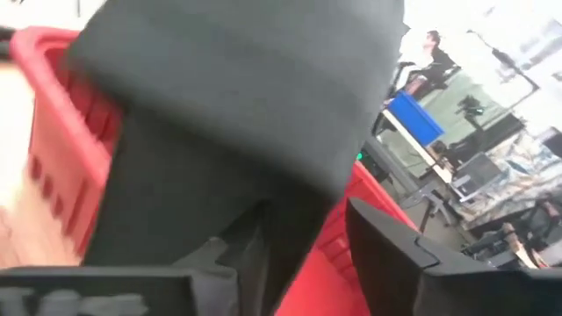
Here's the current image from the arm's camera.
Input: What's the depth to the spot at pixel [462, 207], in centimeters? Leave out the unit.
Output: 475.8
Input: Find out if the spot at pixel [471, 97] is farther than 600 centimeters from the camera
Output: No
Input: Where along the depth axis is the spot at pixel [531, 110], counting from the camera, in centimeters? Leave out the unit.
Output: 372.9
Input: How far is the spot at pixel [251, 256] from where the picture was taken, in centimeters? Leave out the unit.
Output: 6.8
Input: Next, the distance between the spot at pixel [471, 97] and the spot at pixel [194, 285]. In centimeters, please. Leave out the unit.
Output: 363.4
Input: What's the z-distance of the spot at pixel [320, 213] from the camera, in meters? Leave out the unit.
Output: 0.105
